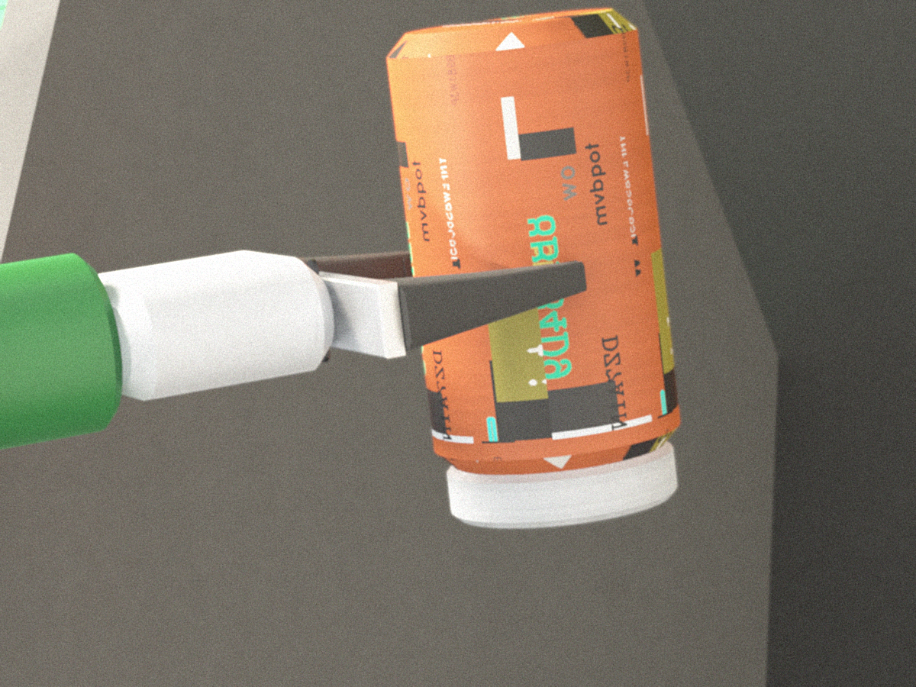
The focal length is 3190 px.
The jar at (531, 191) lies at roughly thirty-four inches from the camera.
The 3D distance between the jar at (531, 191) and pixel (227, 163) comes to fourteen inches.
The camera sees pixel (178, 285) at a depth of thirty-three inches.
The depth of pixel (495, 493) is thirty-five inches.
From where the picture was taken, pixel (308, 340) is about thirty-three inches away.
